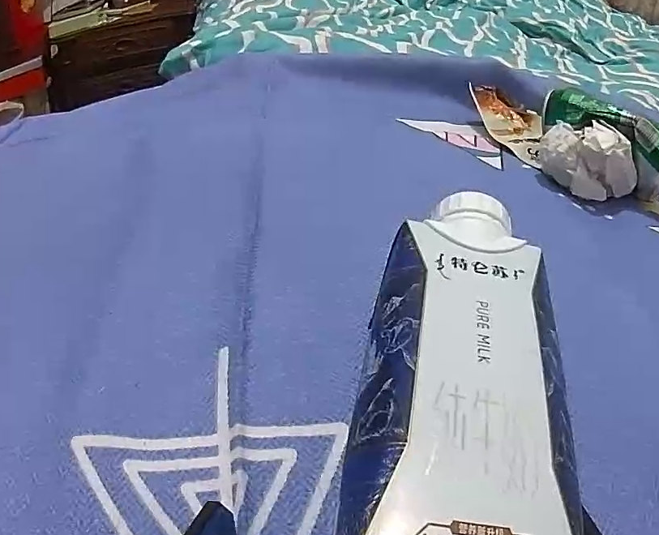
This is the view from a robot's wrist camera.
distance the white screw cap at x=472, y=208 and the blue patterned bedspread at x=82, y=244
7.1 in
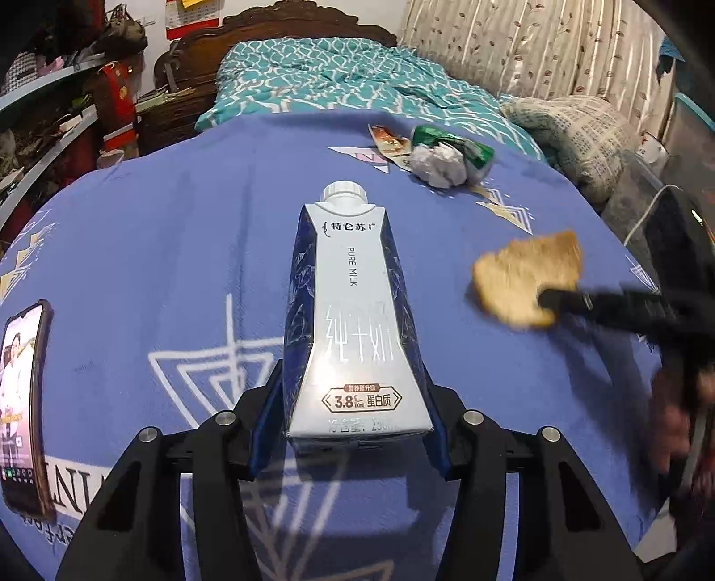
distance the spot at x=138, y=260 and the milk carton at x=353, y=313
7.0 in
